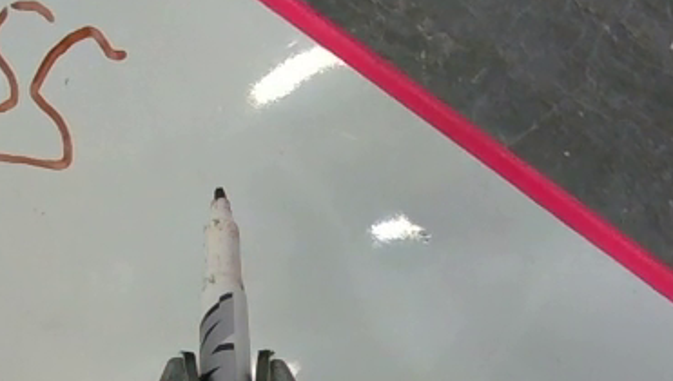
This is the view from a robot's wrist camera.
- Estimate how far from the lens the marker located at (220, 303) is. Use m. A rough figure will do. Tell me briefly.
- The estimated depth of the marker located at (220, 303) from the camera is 0.15 m.
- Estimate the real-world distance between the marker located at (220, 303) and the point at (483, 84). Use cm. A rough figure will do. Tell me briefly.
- As the crow flies, the marker located at (220, 303) to the point at (483, 84) is 34 cm.
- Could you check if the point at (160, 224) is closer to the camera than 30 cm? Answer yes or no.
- Yes
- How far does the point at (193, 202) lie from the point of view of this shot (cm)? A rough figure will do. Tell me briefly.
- The point at (193, 202) has a depth from the camera of 24 cm.
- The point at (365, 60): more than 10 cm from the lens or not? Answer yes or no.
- Yes
